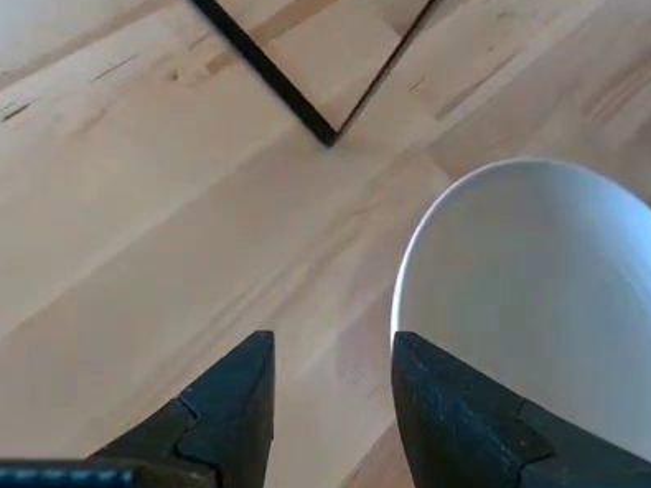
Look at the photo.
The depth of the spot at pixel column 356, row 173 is 27.6 centimetres.
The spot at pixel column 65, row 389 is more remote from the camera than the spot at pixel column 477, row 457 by 12.6 centimetres.
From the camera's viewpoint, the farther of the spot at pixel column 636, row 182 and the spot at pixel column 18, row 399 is the spot at pixel column 636, row 182.
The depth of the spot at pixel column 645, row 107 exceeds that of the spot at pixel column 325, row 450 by 15.7 centimetres.
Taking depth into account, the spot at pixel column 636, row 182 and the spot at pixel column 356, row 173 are 19.7 centimetres apart.
